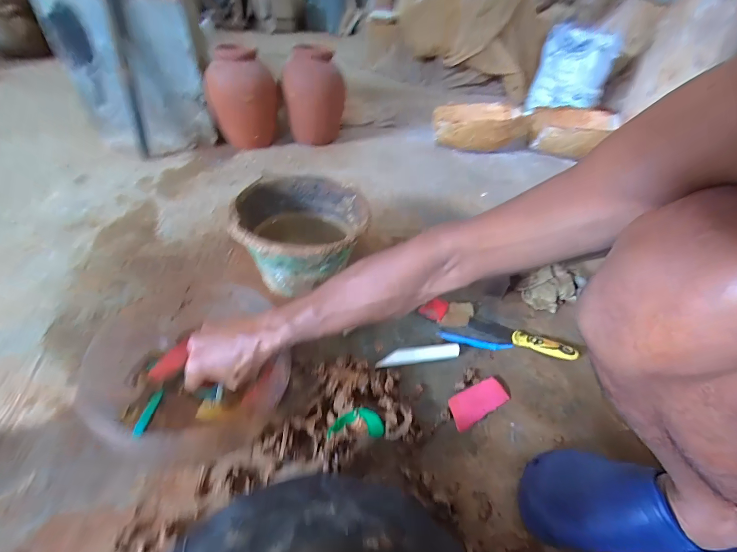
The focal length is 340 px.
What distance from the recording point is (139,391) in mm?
481

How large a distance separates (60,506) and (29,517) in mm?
30

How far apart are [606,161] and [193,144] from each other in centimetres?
126.8

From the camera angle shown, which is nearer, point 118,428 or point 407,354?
point 118,428

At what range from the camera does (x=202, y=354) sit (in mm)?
404

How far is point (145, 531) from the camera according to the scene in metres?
0.394

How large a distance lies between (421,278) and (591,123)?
4.615 feet

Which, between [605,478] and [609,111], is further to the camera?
[609,111]

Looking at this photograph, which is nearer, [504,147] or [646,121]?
[646,121]

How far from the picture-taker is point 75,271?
27.46 inches

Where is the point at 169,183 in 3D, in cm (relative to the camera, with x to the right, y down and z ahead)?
(-56.3, -26.3, 96.4)

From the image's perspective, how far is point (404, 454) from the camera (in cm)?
47.0

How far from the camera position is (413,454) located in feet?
1.557

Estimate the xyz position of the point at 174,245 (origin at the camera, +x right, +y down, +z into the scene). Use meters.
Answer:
(-0.443, -0.069, 0.776)

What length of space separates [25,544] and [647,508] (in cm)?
69.0

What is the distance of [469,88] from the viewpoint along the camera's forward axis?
1.983 meters

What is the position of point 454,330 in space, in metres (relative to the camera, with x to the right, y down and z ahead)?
(0.163, 0.103, 0.646)

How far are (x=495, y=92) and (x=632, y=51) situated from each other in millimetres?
742

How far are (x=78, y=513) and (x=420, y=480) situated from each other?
413 mm

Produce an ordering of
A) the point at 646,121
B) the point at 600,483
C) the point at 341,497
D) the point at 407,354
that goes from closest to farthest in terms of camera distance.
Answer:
the point at 646,121 → the point at 341,497 → the point at 600,483 → the point at 407,354

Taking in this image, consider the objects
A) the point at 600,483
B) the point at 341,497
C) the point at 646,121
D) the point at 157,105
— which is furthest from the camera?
the point at 157,105

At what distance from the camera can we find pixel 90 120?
1.105 m

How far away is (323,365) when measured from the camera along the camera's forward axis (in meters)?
0.567
